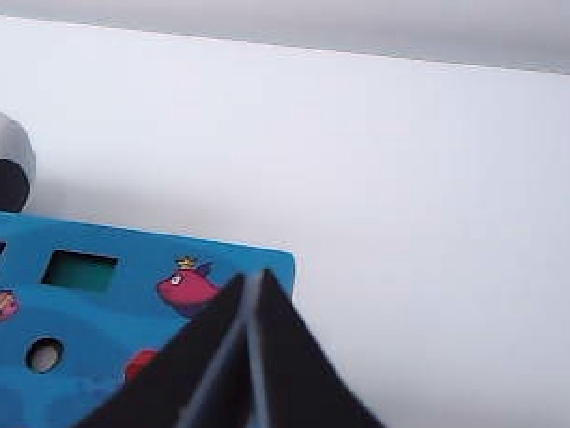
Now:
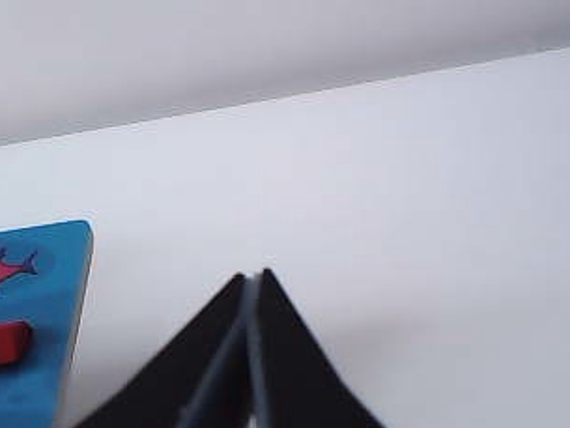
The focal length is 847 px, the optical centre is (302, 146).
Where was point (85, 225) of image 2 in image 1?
[290, 258]
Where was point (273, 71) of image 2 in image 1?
[457, 34]
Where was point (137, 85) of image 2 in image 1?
[313, 10]
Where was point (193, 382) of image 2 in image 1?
on the gripper
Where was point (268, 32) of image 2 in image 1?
out of view
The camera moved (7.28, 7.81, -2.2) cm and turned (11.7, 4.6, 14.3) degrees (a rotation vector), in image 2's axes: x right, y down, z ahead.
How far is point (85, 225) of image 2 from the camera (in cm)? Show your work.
Same point in image 1: (290, 258)
Lens distortion: small
Without the rotation = (290, 258) rotated by (-11.7, -4.6, -14.3) degrees = (272, 449)
Parallax in y = 449 - 225 = 224 px
Pixels from centre = 449 - 146 = 303 px
Depth = (focal length * move down - pixels from centre * move ahead) / parallax = (847 * 7.81 - 303 * (-2.2)) / 224 = (6615.07 - (-666.6)) / 224 = 7281.67 / 224 = 32.5 cm
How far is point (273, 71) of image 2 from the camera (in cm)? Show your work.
Same point in image 1: (457, 34)
Lens distortion: small
Without the rotation = (457, 34) rotated by (-11.7, -4.6, -14.3) degrees = (376, 181)
Parallax in y = 181 - 71 = 110 px
Pixels from centre = 181 - 146 = 35 px
Depth = (focal length * move down - pixels from centre * move ahead) / parallax = (847 * 7.81 - 35 * (-2.2)) / 110 = (6615.07 - (-77)) / 110 = 6692.07 / 110 = 60.8 cm
